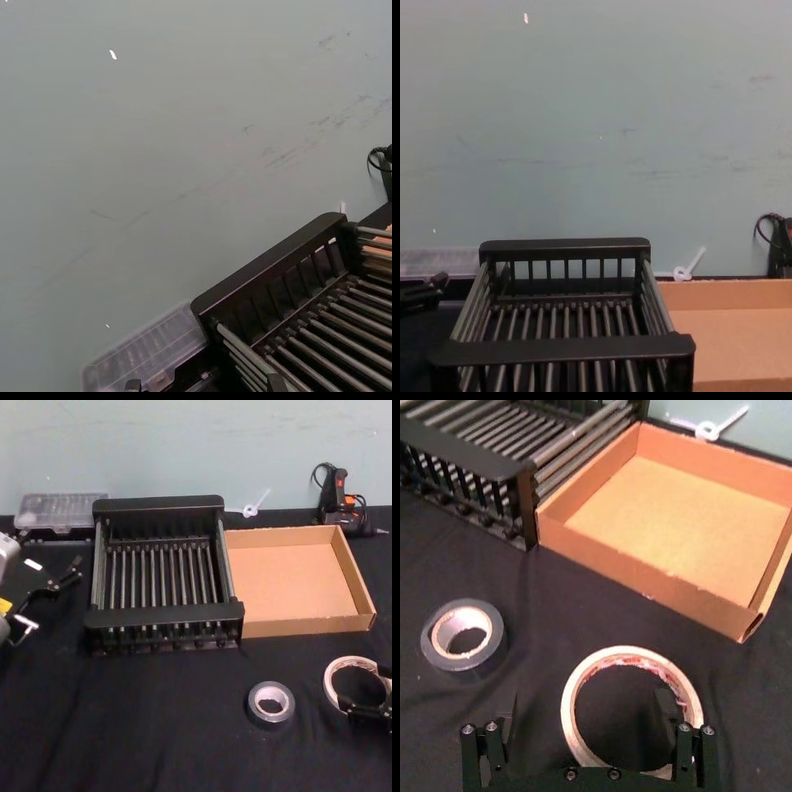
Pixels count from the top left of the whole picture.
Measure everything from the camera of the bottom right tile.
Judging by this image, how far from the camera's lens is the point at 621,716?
8.77 inches

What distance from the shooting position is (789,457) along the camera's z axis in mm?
425

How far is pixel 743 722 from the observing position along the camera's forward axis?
0.223 metres

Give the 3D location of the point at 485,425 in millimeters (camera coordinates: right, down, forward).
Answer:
(-151, -234, 447)

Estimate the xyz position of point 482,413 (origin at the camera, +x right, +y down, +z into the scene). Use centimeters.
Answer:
(-15.4, -24.7, 44.3)

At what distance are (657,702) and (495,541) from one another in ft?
0.730

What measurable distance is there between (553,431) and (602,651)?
326mm

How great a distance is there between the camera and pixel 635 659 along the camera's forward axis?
24.4 cm

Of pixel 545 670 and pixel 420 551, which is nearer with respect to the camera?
pixel 545 670

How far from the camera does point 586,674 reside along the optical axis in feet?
0.770

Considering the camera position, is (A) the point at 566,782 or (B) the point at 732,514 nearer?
(A) the point at 566,782

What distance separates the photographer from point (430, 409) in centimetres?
37.4

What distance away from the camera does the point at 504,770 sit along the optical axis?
135mm

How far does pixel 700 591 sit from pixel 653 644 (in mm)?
53

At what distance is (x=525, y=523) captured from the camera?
287 mm

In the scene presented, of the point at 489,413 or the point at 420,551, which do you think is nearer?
the point at 420,551

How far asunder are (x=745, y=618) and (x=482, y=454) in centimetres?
23.1
